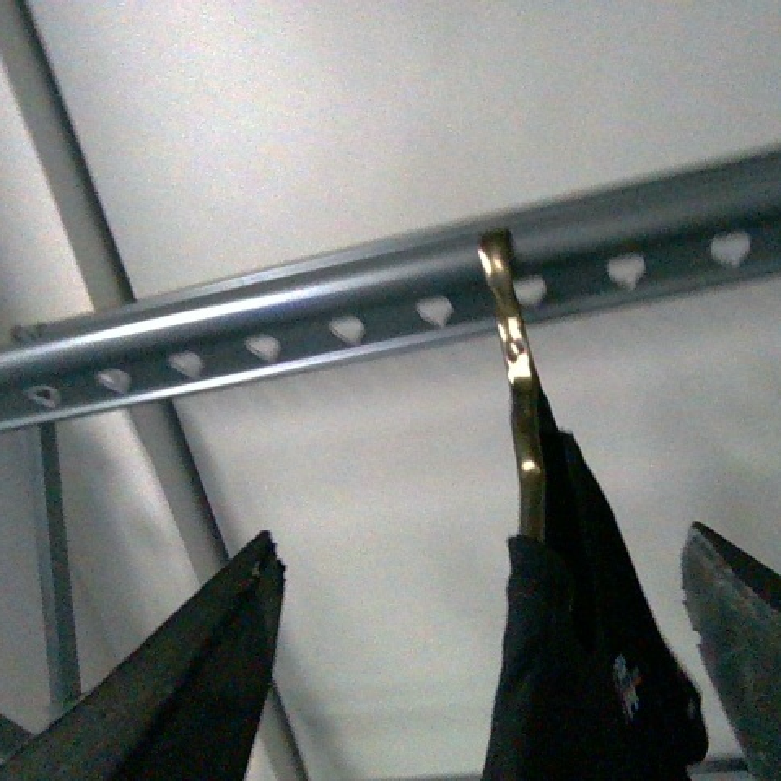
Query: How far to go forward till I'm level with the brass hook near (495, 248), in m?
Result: Something like 0.222 metres.
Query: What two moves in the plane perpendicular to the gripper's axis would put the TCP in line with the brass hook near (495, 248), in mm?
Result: It's 29 millimetres to the right and 21 millimetres down.
